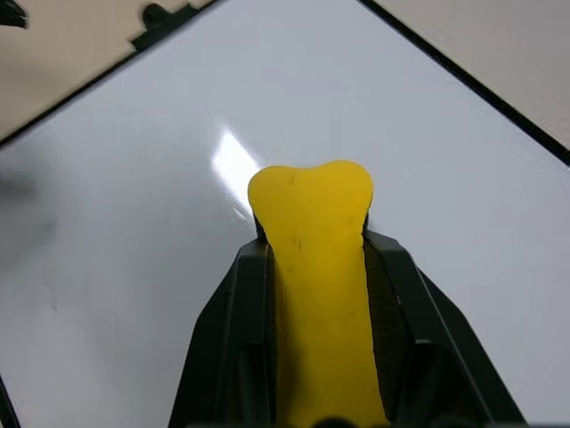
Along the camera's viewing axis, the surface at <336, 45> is 0.147 meters out.
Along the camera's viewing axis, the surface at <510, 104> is 0.138 meters out.
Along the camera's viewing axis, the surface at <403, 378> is 0.065 meters out.
